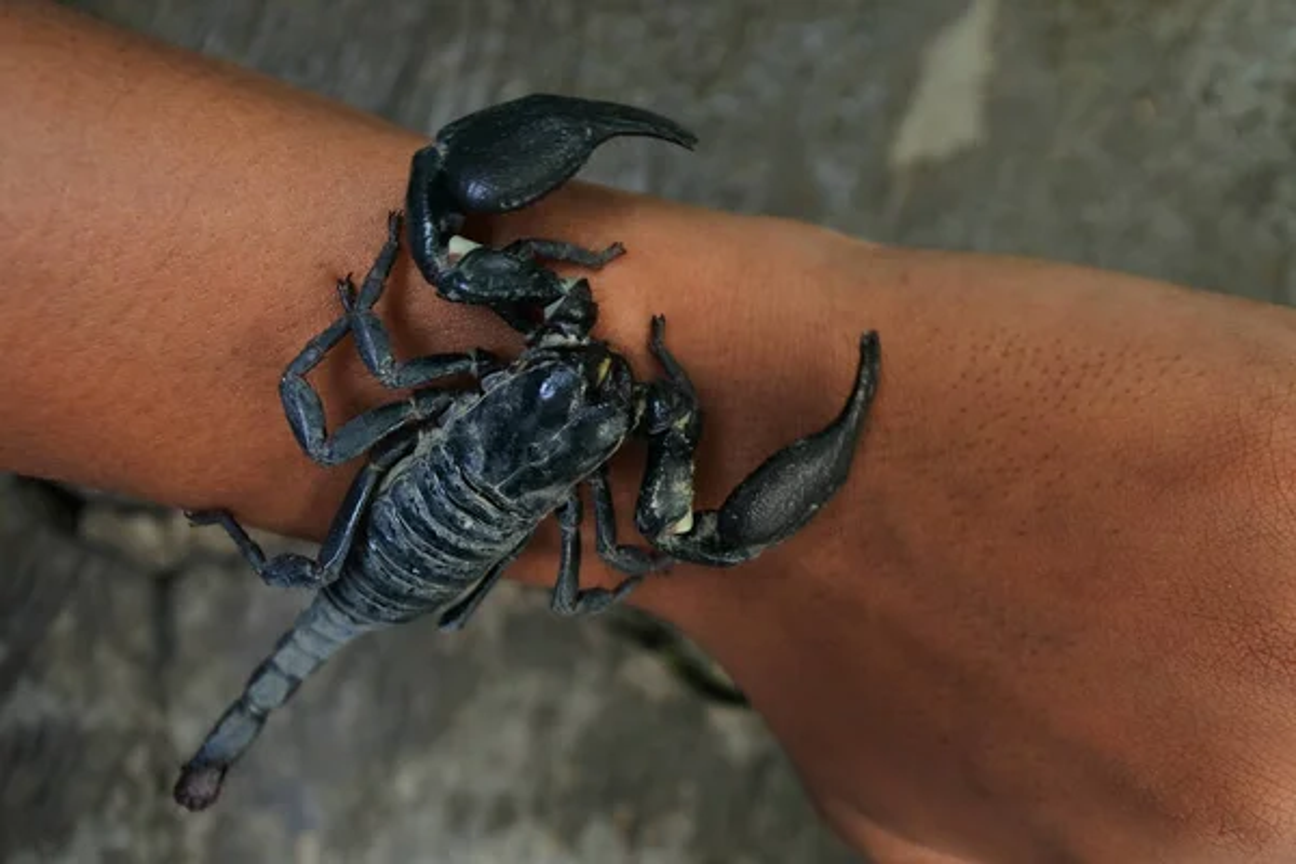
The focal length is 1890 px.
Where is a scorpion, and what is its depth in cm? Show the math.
Pixel: (504, 428)
Edge pixels: (180, 798), (685, 137)
Size in pixels = √((685 − 180)² + (798 − 137)²) = 832 px
Actual size ≈ 11.5 cm
Depth = focal length × actual size ÷ size in pixels = 1890 × 11.5 ÷ 832 = 26.1 cm
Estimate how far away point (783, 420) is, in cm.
27.4
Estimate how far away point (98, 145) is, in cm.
25.2
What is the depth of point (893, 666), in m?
0.284
